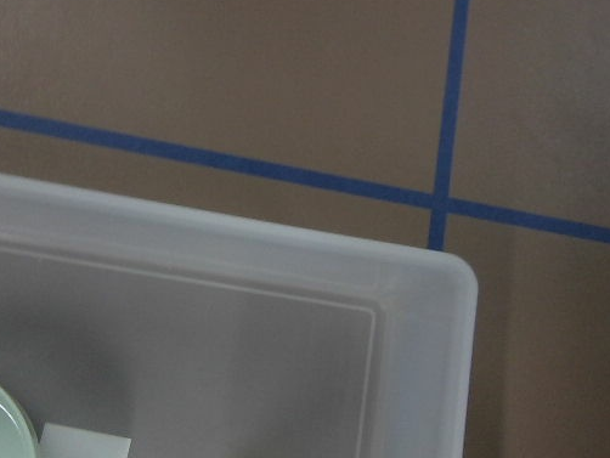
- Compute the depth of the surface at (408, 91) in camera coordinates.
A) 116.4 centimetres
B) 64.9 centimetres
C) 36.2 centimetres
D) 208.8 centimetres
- C
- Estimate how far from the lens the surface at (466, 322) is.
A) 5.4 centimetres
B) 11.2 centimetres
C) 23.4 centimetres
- C
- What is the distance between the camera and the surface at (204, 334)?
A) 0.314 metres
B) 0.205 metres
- A
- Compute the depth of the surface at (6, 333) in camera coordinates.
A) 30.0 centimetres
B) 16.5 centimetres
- A
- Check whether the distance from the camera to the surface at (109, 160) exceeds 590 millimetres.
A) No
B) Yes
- A
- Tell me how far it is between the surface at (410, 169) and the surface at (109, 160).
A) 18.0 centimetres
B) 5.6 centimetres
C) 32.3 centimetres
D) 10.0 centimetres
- A
